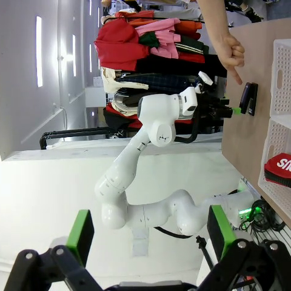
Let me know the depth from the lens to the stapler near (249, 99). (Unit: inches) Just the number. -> 27.5
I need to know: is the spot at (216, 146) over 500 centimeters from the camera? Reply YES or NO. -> NO.
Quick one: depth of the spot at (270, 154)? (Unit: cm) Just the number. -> 56.9
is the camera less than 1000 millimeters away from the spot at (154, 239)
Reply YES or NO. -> NO.
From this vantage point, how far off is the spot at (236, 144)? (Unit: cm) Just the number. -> 87.4
